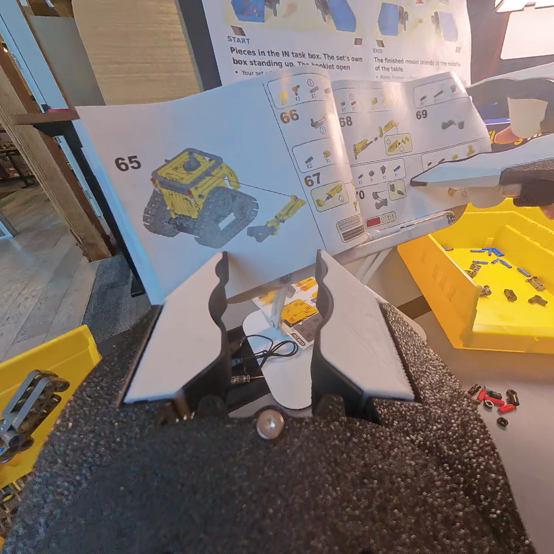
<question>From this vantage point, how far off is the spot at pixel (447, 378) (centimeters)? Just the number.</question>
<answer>6.6</answer>
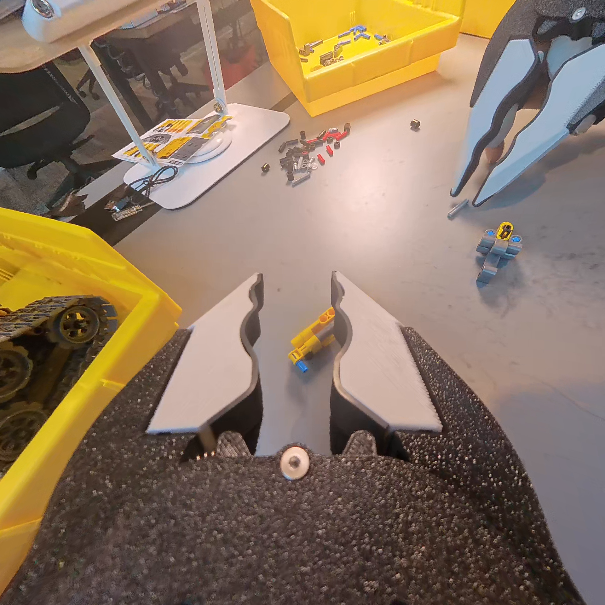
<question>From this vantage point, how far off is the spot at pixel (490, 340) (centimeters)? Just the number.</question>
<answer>16.7</answer>
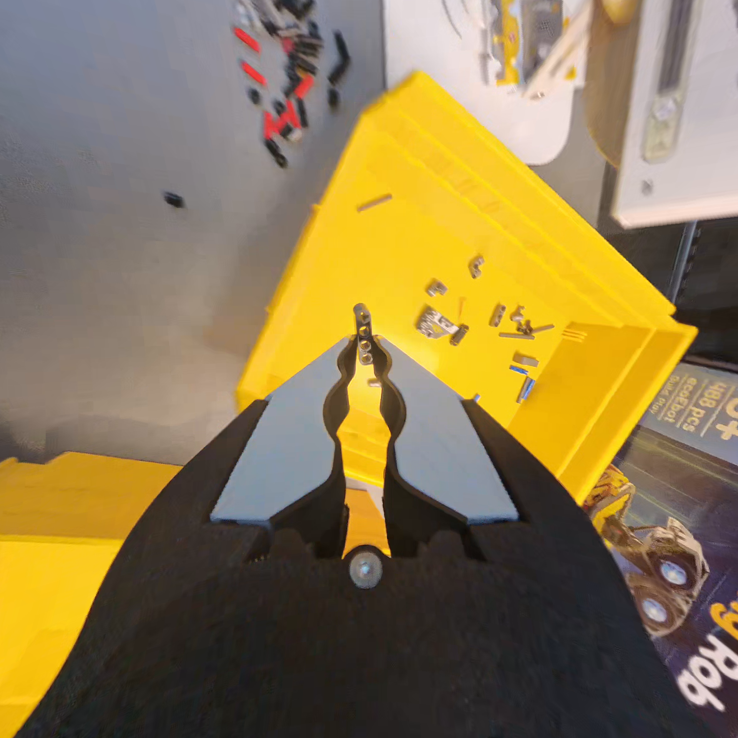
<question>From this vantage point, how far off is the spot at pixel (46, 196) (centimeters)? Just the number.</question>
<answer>20.6</answer>
